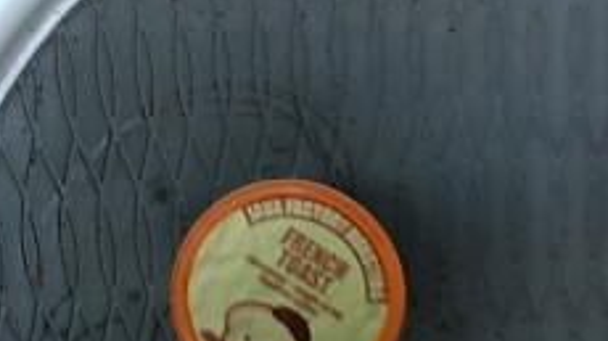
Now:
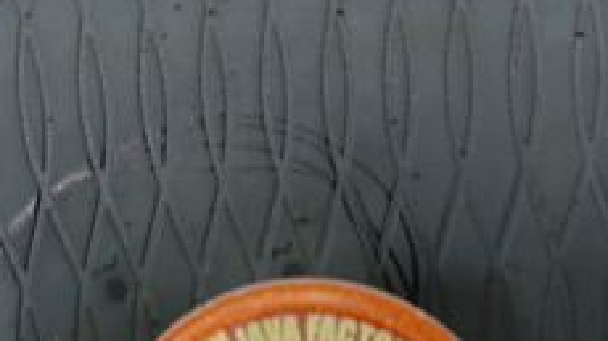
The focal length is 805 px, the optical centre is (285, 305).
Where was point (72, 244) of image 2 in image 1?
[132, 165]
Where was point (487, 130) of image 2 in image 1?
[396, 91]
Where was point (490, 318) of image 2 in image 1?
[398, 211]
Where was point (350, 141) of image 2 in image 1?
[310, 98]
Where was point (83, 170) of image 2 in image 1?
[139, 116]
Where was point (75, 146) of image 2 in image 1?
[133, 101]
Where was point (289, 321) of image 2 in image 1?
[276, 202]
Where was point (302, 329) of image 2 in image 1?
[283, 207]
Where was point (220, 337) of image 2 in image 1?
[239, 212]
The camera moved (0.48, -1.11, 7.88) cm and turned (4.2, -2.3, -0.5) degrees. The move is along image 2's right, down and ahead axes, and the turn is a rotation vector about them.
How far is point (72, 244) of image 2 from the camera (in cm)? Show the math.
Same point in image 1: (132, 165)
Lens distortion: small
Without the rotation = (132, 165) rotated by (-4.2, 2.3, 0.5) degrees = (168, 225)
Shift in x = 168 - 72 = 96 px
Pixels from centre = 168 - 285 = -117 px
Depth = (focal length * move right - pixels from centre * move ahead) / shift = (805 * 0.48 - (-117) * 7.88) / 96 = (386.4 - (-921.96)) / 96 = 1308.36 / 96 = 13.6 cm
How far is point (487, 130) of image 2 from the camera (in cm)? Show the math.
Same point in image 1: (396, 91)
Lens distortion: small
Without the rotation = (396, 91) rotated by (-4.2, 2.3, 0.5) degrees = (429, 153)
Shift in x = 429 - 487 = -58 px
Pixels from centre = 429 - 285 = 144 px
Depth = (focal length * move right - pixels from centre * move ahead) / shift = (805 * 0.48 - 144 * 7.88) / (-58) = (386.4 - 1134.72) / (-58) = -748.32 / (-58) = 12.9 cm
